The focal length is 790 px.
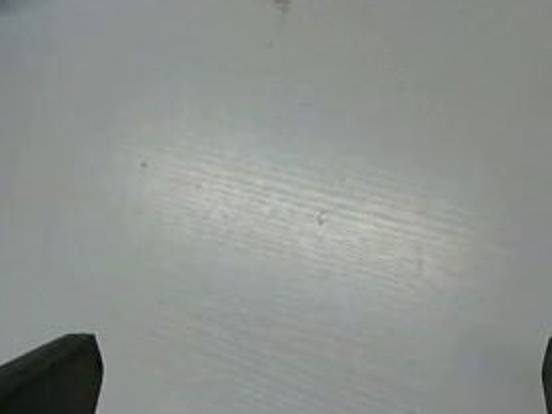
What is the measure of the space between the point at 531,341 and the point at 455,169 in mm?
90

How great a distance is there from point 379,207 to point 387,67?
71 millimetres

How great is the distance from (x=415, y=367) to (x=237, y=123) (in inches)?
6.23

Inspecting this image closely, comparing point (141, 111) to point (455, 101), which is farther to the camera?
point (141, 111)

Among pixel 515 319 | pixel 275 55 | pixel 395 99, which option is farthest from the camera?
pixel 275 55

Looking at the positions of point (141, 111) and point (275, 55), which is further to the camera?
point (141, 111)

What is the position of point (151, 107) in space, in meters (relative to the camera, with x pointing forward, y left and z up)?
(0.445, 0.068, 0.055)

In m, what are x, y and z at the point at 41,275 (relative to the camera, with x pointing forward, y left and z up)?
(0.462, 0.134, -0.039)

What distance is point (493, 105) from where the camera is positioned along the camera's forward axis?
0.38 metres

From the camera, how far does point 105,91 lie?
0.46 meters

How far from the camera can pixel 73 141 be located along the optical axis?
1.514ft

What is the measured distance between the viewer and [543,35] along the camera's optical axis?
1.214 ft

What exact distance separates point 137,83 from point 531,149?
21.8 centimetres

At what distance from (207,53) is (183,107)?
3.2 cm

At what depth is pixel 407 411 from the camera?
37.7cm

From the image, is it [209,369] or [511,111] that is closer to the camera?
[511,111]

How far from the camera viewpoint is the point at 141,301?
436 mm

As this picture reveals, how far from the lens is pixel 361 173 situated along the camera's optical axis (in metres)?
0.40

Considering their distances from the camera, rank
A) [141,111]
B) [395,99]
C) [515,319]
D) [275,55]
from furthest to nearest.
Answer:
[141,111]
[275,55]
[395,99]
[515,319]

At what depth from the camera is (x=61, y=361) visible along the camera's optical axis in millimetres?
133

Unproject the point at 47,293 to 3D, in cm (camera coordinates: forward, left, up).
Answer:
(45.9, 13.0, -5.0)

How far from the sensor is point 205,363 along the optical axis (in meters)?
0.42

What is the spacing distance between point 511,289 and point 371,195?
0.274ft
